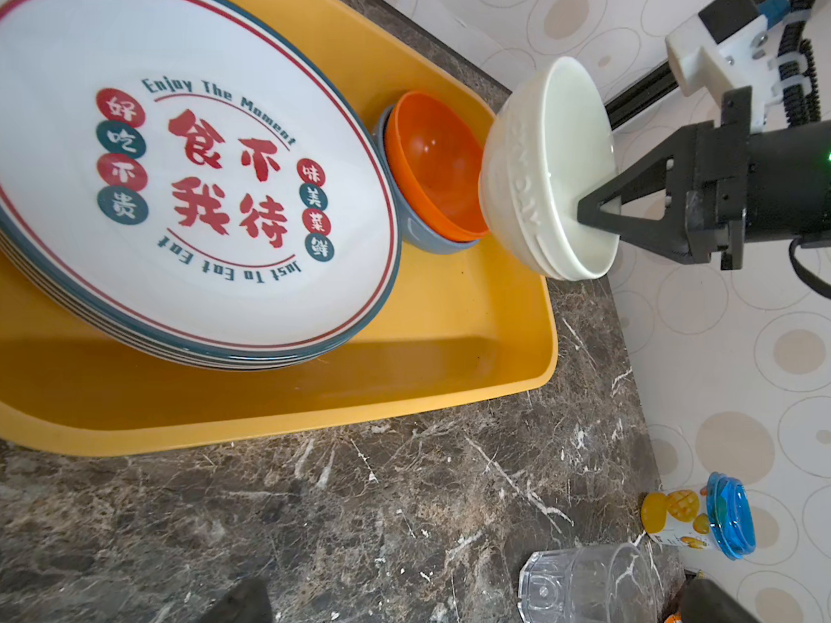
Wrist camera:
In image terms, is the needed movement of the yellow-orange plastic bin at [5, 358] to the left or to the right to align it with the gripper?
Answer: right
State which side of the image the white bowl at [541, 119] should be moved toward to align with the gripper.
Answer: left
Which direction in the image, down or up, should the yellow-orange plastic bin at [5, 358] be moved toward the white bowl at [541, 119]?
Answer: up
